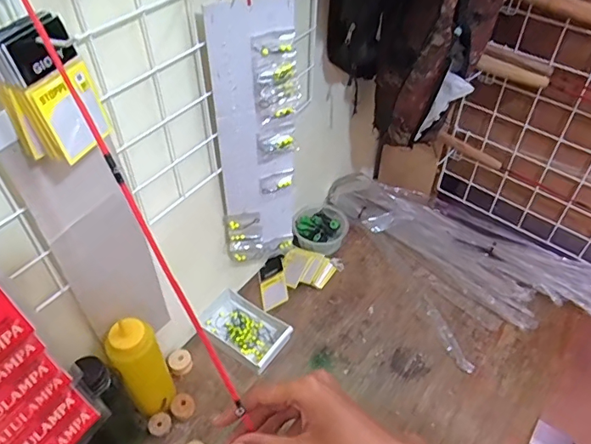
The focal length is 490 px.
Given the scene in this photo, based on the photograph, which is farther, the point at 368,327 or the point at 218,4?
the point at 368,327

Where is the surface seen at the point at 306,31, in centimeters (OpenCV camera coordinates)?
(1.6, -26.4, 68.1)

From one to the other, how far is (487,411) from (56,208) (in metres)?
0.638

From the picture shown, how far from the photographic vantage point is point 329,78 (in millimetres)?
783

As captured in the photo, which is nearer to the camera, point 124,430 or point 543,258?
point 124,430

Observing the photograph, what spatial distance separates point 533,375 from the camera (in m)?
0.755

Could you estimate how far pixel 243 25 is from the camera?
50.7 cm

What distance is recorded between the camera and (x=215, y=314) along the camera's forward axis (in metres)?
0.815

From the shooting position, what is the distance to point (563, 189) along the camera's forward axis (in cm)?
84.6

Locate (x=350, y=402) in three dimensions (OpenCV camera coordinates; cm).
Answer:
(4.5, 14.7, 40.0)

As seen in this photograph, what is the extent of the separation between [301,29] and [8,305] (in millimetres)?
501

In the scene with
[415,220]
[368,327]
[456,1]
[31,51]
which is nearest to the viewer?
[31,51]

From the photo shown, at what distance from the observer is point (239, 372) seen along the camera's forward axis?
754 mm

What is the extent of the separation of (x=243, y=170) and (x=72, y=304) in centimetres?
26.0

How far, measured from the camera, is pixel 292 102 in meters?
0.590

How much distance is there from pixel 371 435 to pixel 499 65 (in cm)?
61.9

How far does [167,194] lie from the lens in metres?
0.588

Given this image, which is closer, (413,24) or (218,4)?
(218,4)

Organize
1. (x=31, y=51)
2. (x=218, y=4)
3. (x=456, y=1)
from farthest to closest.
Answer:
(x=456, y=1) > (x=218, y=4) > (x=31, y=51)

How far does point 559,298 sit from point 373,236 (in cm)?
32.9

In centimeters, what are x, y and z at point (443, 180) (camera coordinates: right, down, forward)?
(30.3, -8.4, 100.2)

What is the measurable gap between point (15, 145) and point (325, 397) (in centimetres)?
31.8

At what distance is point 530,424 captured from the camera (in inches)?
27.99
